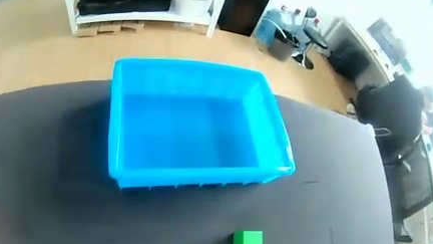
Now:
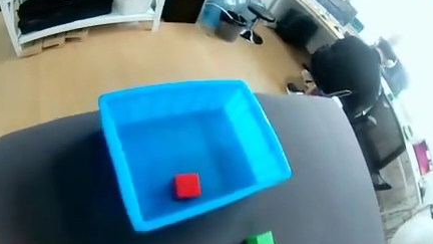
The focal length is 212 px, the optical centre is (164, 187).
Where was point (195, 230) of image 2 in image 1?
[181, 206]
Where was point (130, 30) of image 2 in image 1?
[185, 31]
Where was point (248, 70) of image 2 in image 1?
[293, 91]
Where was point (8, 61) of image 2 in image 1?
[62, 38]
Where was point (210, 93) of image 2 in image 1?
[227, 80]
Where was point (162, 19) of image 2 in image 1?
[218, 26]
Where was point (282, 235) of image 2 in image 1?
[274, 240]
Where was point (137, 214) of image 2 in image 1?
[115, 163]
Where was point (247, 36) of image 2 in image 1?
[298, 59]
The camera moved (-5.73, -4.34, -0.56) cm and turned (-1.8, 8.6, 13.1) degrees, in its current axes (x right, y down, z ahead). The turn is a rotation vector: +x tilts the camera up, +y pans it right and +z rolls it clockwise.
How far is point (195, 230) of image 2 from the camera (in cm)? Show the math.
Same point in image 1: (181, 206)
Lens distortion: small
Corrected for the turn = (181, 206) rotated by (1.8, -8.6, -13.1) degrees = (152, 199)
Shift in x = 152 - 195 = -43 px
Pixels from centre = 152 - 164 = -12 px
Depth = (focal length × move right - pixels from centre × move ahead) / shift = (212 × (-5.73) - (-12) × (-0.56)) / (-43) = (-1214.76 - 6.72) / (-43) = -1221.48 / (-43) = 28.4 cm
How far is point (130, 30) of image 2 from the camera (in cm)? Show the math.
Same point in image 1: (185, 31)
Lens distortion: too large to triangulate
Estimated depth ≈ 129.4 cm
